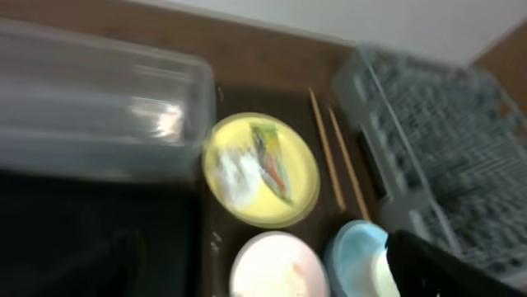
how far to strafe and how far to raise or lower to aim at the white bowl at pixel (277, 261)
Right 0.016 m, then down 0.215 m
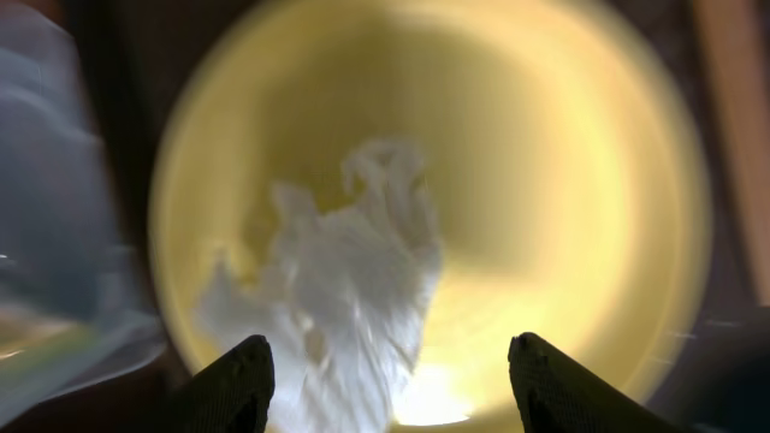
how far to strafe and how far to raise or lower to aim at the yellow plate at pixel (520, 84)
Right 0.050 m, then up 0.053 m
